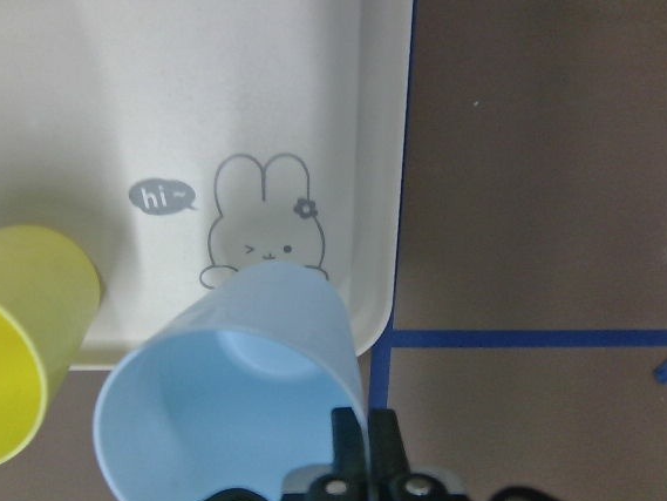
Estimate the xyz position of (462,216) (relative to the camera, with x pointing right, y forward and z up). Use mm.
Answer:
(60, 254, 16)

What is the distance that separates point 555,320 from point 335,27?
6.95 inches

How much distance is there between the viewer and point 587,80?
0.776ft

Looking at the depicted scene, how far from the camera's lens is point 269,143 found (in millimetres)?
235

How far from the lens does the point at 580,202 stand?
255 millimetres

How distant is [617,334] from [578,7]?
0.160 m

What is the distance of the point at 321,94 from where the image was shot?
0.750ft

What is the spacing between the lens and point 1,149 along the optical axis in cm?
22.7

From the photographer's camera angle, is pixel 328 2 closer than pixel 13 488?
Yes

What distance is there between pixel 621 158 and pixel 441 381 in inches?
5.43

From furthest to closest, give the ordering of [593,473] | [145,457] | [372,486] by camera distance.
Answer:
[593,473], [145,457], [372,486]

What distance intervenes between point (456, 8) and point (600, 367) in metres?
0.195

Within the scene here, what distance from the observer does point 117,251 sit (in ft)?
0.807

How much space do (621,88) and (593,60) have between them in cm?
1.9

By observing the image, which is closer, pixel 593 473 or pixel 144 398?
pixel 144 398

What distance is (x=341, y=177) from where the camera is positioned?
242mm

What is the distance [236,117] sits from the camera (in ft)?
0.754

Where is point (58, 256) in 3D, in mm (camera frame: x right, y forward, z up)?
(-111, 218, -2)

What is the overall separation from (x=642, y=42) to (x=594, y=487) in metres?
0.240

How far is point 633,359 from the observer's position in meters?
0.286

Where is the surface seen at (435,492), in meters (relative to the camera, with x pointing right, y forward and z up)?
(0.021, 0.112, -0.050)

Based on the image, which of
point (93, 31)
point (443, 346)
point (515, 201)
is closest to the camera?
point (93, 31)

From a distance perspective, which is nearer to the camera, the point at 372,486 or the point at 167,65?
the point at 372,486
